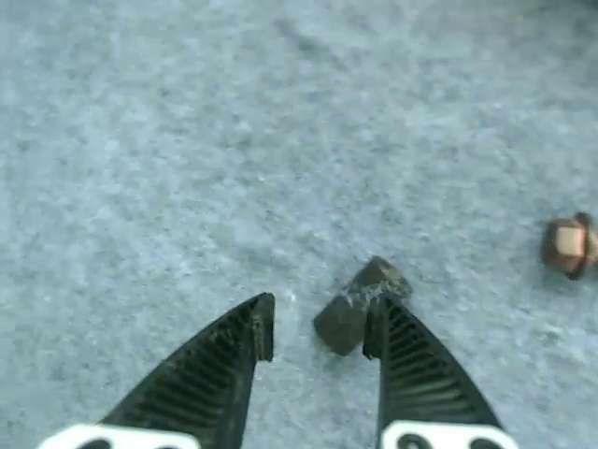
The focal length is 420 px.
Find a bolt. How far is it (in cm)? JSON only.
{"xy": [570, 248], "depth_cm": 12.2}
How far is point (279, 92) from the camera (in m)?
0.17
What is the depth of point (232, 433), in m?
0.08
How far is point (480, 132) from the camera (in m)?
0.14
